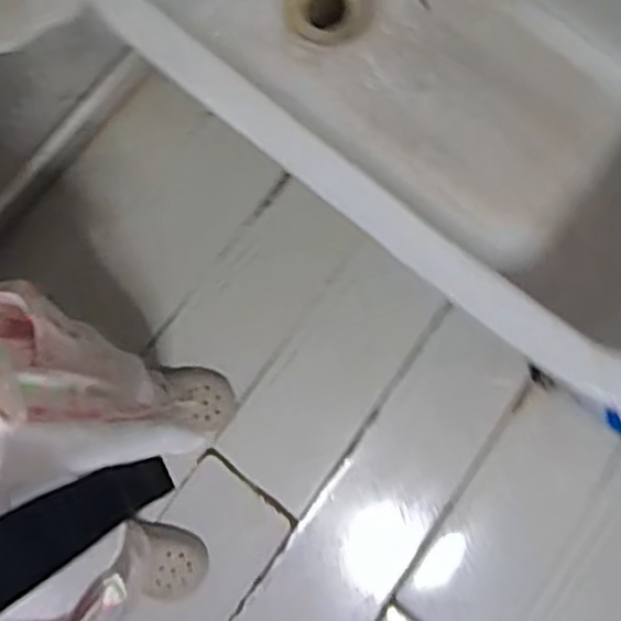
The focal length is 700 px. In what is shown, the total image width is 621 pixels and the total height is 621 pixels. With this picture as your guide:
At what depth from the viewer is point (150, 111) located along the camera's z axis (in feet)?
4.318

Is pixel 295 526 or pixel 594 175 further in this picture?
pixel 295 526

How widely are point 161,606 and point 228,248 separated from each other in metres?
0.596

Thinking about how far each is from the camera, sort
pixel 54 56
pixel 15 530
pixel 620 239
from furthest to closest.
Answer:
pixel 54 56
pixel 620 239
pixel 15 530

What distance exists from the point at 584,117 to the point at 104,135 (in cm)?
93.9

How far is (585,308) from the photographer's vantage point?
0.673m

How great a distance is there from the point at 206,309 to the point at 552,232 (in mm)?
791

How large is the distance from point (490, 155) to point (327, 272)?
65.9 centimetres

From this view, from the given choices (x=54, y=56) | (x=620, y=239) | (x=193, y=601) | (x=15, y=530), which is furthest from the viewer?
(x=193, y=601)

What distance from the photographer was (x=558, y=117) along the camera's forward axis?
708mm

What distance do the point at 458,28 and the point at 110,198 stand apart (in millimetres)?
835

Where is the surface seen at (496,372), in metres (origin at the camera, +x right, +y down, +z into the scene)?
(0.334, 0.099, 1.323)

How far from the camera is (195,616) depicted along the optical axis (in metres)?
1.279

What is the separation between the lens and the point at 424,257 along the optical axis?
1.866 feet

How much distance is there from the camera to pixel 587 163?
69.7cm

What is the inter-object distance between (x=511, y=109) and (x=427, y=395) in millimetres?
719

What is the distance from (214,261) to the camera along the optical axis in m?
1.358

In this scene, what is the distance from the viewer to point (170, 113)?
4.334 ft

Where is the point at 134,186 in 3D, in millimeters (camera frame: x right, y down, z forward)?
(-341, -246, 1345)

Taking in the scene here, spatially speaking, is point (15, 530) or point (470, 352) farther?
point (470, 352)

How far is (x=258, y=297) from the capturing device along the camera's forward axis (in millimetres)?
1366

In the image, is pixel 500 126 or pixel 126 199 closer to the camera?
pixel 500 126

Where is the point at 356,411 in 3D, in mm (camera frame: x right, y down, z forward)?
(82, 166, 1335)
